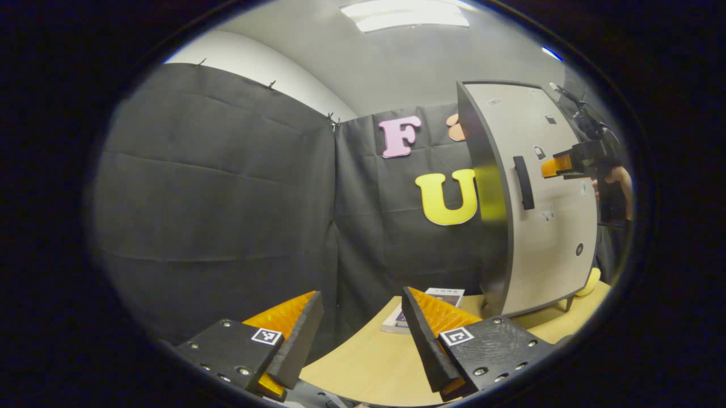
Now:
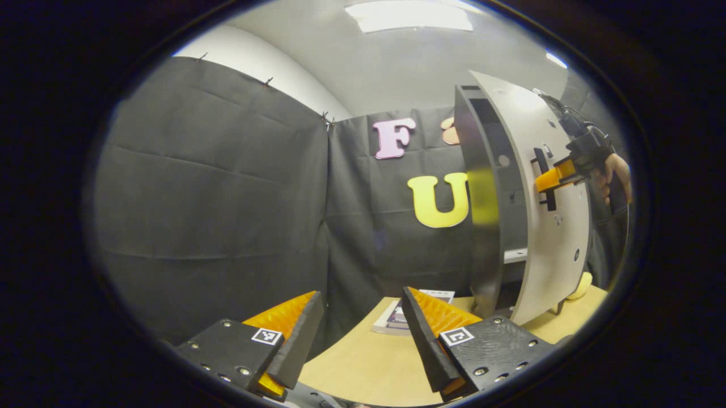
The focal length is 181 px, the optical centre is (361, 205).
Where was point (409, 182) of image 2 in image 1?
[417, 180]
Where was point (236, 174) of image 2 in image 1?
[243, 177]
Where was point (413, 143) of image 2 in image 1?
[419, 141]
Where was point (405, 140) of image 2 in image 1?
[411, 138]
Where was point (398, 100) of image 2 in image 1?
[402, 98]
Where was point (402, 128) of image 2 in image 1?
[408, 127]
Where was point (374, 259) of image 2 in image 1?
[384, 258]
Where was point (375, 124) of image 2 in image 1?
[381, 124]
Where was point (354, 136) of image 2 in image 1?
[360, 136]
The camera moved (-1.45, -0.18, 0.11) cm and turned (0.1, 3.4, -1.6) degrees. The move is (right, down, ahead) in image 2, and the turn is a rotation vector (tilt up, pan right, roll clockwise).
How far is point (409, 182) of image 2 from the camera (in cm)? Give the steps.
Same point in image 1: (417, 180)
Lens distortion: small
Without the rotation = (417, 180) rotated by (-0.1, -3.4, 1.6) degrees = (406, 182)
Disparity in x = 406 - 409 = -3 px, too small to triangulate
Estimated depth ≈ 104.7 cm
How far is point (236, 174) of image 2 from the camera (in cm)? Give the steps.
Same point in image 1: (243, 177)
Lens distortion: too large to triangulate
Estimated depth ≈ 63.6 cm
